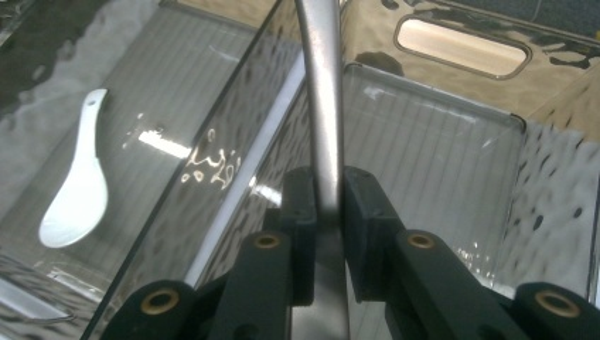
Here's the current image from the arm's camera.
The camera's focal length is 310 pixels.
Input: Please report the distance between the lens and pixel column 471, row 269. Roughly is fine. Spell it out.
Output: eight inches
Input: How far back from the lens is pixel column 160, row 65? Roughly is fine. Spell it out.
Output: eleven inches
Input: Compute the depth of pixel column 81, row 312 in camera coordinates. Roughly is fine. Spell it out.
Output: seven inches
